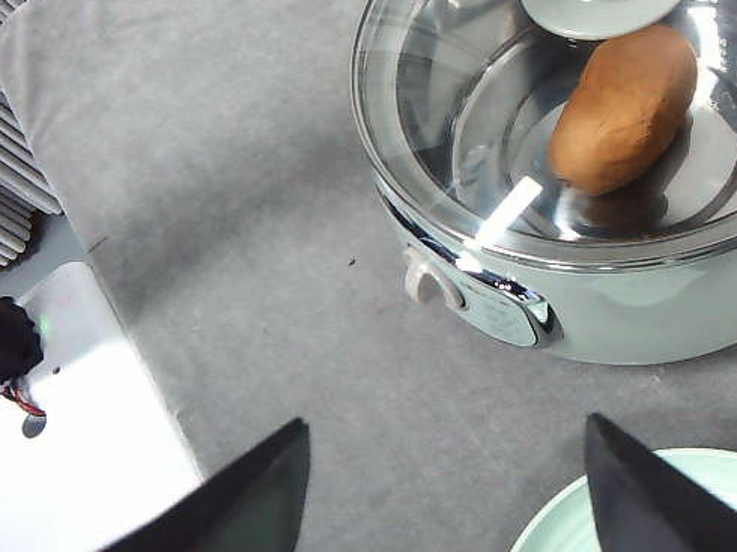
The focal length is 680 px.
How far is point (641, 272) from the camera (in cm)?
25.4
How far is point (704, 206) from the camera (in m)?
0.354
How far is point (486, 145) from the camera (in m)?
0.407
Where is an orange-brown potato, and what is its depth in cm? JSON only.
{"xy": [623, 113], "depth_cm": 32.0}
